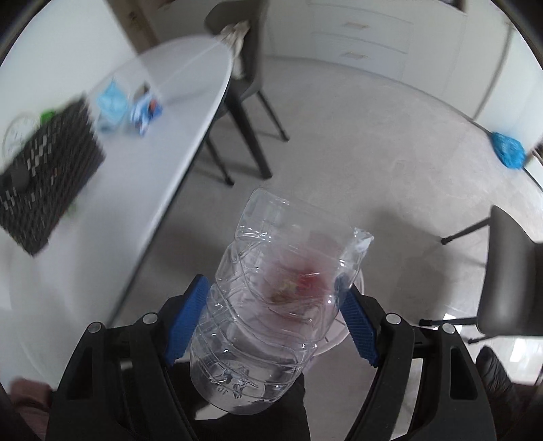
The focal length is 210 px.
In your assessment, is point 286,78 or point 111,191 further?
point 286,78

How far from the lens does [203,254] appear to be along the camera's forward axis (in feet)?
3.236

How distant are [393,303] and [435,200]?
0.619 meters

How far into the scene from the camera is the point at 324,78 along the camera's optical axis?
137.9 cm

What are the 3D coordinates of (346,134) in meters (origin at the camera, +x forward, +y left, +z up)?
(1.131, -0.459, 0.540)

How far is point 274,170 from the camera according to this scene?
110.3cm

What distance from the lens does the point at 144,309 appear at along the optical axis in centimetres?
92.4

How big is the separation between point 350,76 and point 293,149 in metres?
1.007

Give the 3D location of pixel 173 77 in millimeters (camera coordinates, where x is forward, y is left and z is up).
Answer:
(337, 213, 319)

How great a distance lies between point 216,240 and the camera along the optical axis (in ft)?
3.290

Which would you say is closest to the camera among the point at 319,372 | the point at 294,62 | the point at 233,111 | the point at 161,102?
the point at 161,102

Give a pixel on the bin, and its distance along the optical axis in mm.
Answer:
(338, 337), 318 mm

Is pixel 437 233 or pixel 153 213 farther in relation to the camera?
pixel 437 233

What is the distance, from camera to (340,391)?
66.0 centimetres

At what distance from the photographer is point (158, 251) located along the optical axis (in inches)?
40.58

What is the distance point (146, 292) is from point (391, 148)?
164.1 cm

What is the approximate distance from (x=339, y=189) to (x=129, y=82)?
101.4cm

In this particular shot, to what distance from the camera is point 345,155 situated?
1.075 meters
